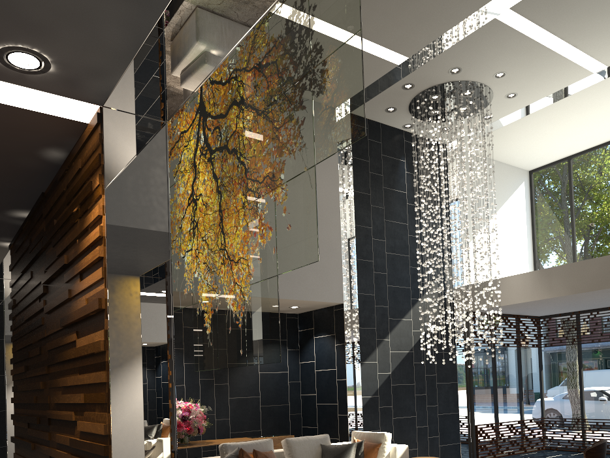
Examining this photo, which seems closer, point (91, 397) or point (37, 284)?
point (91, 397)

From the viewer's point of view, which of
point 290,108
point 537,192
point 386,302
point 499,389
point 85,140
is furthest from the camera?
point 537,192

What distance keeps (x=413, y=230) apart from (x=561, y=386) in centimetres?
464

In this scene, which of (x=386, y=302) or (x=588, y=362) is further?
(x=588, y=362)

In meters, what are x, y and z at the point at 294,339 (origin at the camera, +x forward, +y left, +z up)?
(9.73, 0.19, -1.90)

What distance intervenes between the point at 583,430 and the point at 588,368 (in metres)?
1.24

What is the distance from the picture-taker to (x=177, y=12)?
7.18ft

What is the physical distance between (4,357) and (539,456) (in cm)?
923

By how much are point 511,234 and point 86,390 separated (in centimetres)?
1061

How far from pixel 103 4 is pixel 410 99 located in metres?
7.89

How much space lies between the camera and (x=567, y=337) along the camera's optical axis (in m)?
11.1

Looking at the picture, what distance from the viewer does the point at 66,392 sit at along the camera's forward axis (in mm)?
3046

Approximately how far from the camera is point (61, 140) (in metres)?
3.09

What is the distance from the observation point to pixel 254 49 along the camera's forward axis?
4.28 m

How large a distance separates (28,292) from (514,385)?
9.60m

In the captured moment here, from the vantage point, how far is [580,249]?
11.4 metres

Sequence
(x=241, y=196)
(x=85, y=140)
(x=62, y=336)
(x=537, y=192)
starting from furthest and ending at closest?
1. (x=537, y=192)
2. (x=241, y=196)
3. (x=62, y=336)
4. (x=85, y=140)

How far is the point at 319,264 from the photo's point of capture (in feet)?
28.9

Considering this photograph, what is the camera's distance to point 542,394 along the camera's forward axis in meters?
11.3

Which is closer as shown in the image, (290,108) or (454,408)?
(290,108)

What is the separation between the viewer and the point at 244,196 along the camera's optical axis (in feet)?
13.7

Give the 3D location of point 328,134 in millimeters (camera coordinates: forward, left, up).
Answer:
(3424, -132, 513)

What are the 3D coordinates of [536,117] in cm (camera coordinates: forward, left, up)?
(1030, -394, 184)
